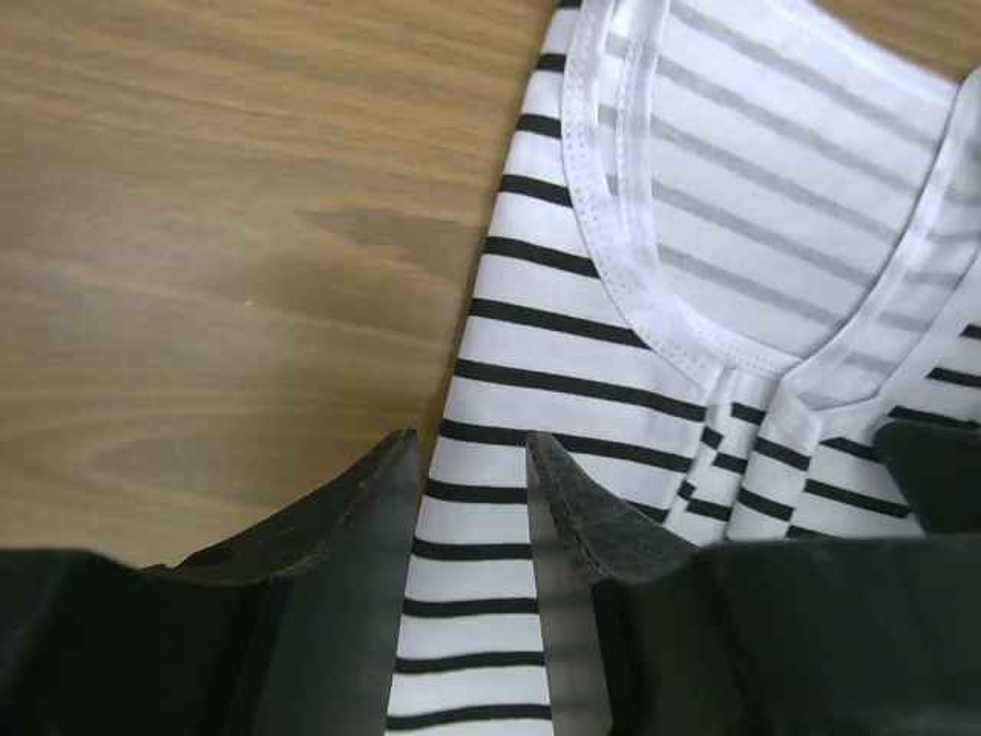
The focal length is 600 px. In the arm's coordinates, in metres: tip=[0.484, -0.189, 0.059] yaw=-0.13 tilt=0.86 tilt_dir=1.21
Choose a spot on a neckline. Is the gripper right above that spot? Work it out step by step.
Neckline: at (699, 345)
Spot straight below the gripper: (448, 424)
Offset right in the image: about 0.087 m
Offset up in the image: about 0.022 m
Image right, in the arm's axes = (cos(yaw), sin(yaw)) = (cos(-0.13), sin(-0.13)) = (0.992, -0.130)
Image up, in the arm's axes = (-sin(yaw), cos(yaw)) = (0.130, 0.992)
Move = offset right * image right + offset up * image up = 0.087 * (0.992, -0.130) + 0.022 * (0.130, 0.992) = (0.089, 0.011) m
Goal = tip + move = (0.484, -0.189) + (0.089, 0.011) = (0.573, -0.178) m
Length of the move = sqrt(0.089^2 + 0.011^2) = 0.090 m
Lined up (within 0.02 m)? 0.090 >= 0.02, so no
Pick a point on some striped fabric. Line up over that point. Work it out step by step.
Striped fabric: at (727, 279)
Spot straight below the gripper: (448, 424)
Offset right in the image: about 0.096 m
Offset up in the image: about 0.045 m
Image right, in the arm's axes = (cos(yaw), sin(yaw)) = (cos(-0.13), sin(-0.13)) = (0.992, -0.130)
Image up, in the arm's axes = (-sin(yaw), cos(yaw)) = (0.130, 0.992)
Move = offset right * image right + offset up * image up = 0.096 * (0.992, -0.130) + 0.045 * (0.130, 0.992) = (0.101, 0.032) m
Goal = tip + move = (0.484, -0.189) + (0.101, 0.032) = (0.585, -0.157) m
Length of the move = sqrt(0.101^2 + 0.032^2) = 0.106 m
Lined up before moving (within 0.02 m)? 0.106 >= 0.02, so no
